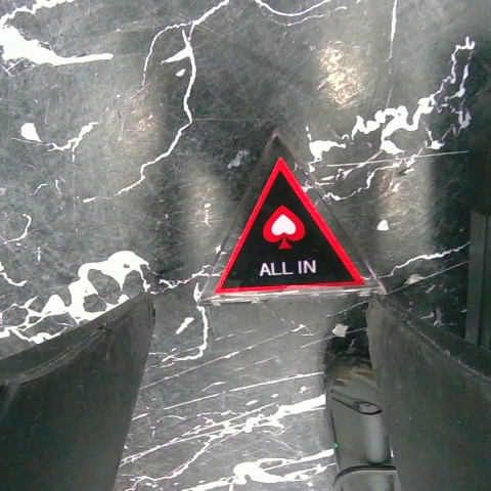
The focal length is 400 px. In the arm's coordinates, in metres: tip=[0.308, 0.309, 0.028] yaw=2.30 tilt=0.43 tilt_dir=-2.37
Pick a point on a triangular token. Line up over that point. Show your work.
Triangular token: at (285, 253)
Going straight down, the gripper lands at: (258, 296)
Error right in the picture ≈ 0.010 m
Error up in the picture ≈ 0.019 m
Picture right, in the arm's axes = (cos(yaw), sin(yaw)) = (cos(2.30), sin(2.30)) = (-0.666, 0.746)
Picture up, in the arm's axes = (-sin(yaw), cos(yaw)) = (-0.746, -0.666)
Move = error right · picture right + error up · picture up = 0.010 · (-0.666, 0.746) + 0.019 · (-0.746, -0.666) = (-0.021, -0.005) m
New position = tip + move = (0.308, 0.309) + (-0.021, -0.005) = (0.287, 0.304) m
Length of the move = √((-0.021)² + (-0.005)²) = 0.022 m
Lined up already (within 0.02 m)? 0.022 ≥ 0.02, so no
